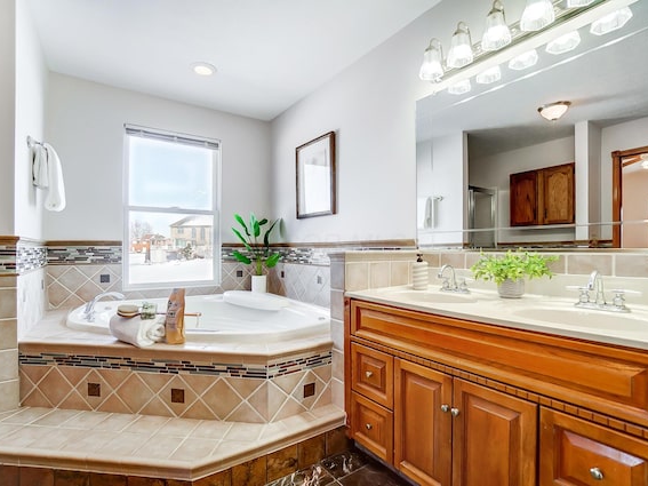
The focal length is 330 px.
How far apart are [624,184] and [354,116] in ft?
5.74

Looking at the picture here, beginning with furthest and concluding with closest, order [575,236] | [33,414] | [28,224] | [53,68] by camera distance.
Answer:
[53,68], [28,224], [33,414], [575,236]

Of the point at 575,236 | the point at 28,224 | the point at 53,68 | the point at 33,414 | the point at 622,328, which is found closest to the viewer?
the point at 622,328

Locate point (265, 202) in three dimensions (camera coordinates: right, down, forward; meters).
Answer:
(-0.64, -0.45, 3.73)

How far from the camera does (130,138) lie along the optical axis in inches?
121

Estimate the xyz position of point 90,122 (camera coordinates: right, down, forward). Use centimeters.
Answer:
(-197, -102, 288)

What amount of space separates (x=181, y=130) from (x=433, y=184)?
2.51m

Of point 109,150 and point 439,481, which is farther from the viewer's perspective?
point 109,150

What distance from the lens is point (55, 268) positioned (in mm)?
2755

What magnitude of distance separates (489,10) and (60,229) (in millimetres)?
3365

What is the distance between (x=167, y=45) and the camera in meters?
2.38

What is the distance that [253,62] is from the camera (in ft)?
8.48

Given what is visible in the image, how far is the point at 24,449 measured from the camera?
4.86 ft

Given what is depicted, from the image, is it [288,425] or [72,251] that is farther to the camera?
[72,251]

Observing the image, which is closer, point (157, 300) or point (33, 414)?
point (33, 414)

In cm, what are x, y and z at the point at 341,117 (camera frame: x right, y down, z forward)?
(14, -102, 271)

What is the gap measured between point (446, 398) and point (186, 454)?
3.68 ft

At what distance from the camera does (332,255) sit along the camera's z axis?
182 cm

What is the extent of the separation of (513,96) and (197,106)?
2.84m

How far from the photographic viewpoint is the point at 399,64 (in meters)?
2.20

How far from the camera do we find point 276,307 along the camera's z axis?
2.72 m

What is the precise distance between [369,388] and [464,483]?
53cm

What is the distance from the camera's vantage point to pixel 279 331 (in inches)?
74.8
